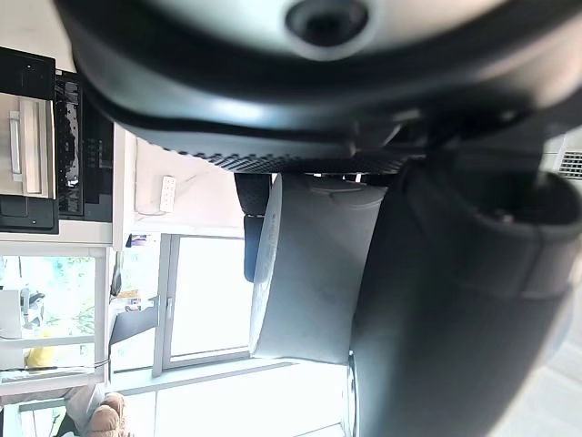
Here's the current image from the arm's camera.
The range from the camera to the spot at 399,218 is 5.2 cm.
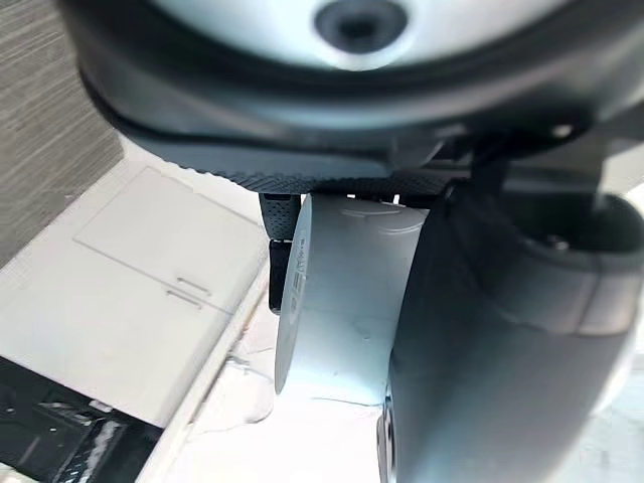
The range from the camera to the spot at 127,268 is 110.1 cm.
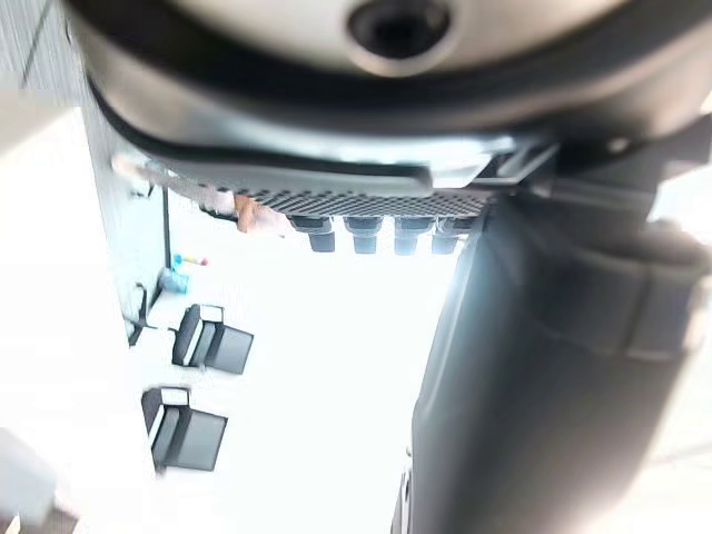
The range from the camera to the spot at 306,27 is 3.8 cm.
